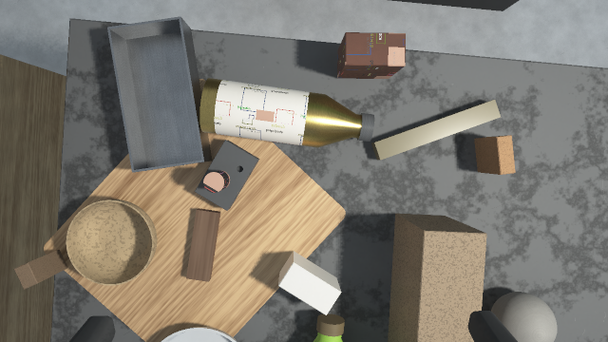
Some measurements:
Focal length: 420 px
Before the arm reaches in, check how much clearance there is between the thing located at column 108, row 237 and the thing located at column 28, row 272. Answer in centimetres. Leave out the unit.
2.8
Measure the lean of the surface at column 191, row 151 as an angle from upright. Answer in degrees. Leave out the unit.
90
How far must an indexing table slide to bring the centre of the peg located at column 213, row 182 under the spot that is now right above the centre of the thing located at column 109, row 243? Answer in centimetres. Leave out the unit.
13.3
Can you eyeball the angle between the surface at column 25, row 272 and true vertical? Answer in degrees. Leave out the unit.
89
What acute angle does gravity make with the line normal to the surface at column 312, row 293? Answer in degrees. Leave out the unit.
0
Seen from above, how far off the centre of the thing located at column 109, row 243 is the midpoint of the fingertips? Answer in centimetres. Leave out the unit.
20.2
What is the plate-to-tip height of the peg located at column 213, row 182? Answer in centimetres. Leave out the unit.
3.9
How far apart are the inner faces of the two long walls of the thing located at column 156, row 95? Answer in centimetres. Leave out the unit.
7.2
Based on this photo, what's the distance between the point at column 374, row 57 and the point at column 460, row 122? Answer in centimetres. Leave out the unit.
13.5
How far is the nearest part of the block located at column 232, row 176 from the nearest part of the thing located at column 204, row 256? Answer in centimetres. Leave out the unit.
0.9
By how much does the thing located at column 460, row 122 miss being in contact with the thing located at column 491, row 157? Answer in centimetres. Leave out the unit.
1.5
